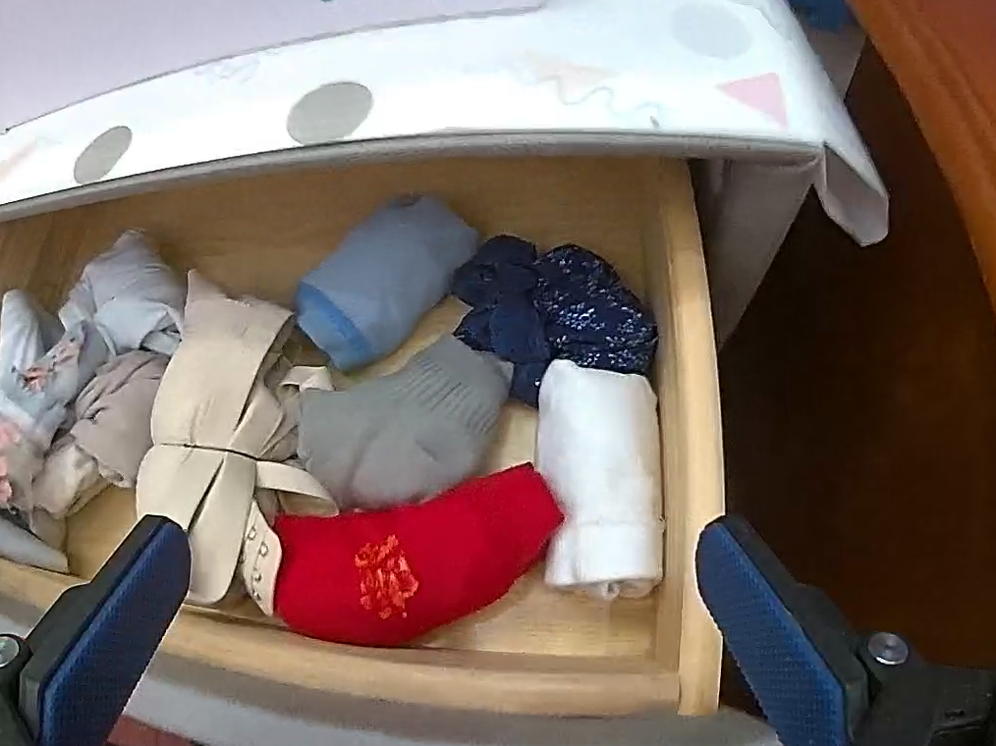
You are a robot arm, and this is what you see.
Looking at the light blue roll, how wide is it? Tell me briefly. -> To grasp the light blue roll, the gripper must open about 2.2 in.
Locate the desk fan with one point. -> I don't see a desk fan.
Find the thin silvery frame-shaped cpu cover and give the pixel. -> I can't spot any thin silvery frame-shaped cpu cover.
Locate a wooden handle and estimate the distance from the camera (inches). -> I don't see the wooden handle anywhere in the frame.
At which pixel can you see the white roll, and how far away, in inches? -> (598,474), 9.0 in
